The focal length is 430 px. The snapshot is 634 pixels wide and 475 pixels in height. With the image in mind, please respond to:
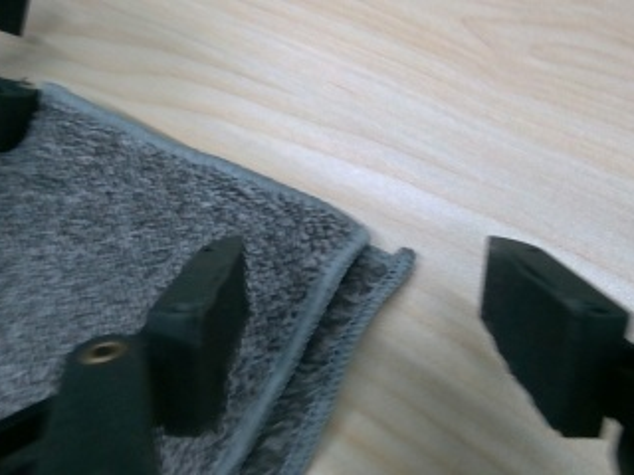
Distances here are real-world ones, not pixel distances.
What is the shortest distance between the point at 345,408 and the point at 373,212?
58 millimetres

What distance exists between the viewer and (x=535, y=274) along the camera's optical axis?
0.246 feet

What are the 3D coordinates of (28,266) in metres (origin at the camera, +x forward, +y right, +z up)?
(0.136, -0.090, -0.009)

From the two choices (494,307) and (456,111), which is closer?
(494,307)

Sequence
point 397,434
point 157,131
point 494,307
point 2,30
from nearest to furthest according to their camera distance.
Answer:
point 494,307, point 397,434, point 157,131, point 2,30

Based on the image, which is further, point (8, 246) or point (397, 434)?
point (8, 246)

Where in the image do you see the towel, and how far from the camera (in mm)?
[107, 228], 134 mm

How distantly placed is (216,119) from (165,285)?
0.230 ft

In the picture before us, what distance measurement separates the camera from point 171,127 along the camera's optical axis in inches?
6.33

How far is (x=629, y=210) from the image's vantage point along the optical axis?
0.12 m

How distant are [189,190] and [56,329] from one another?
0.172 feet

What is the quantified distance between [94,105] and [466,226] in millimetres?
143

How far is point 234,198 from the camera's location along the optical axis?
12.5cm

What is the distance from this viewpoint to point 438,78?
0.481 feet

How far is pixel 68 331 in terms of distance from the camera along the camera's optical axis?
0.12 metres

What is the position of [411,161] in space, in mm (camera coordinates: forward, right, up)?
(138, 30, 24)

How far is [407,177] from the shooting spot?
5.34 inches

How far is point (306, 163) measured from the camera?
14.4cm
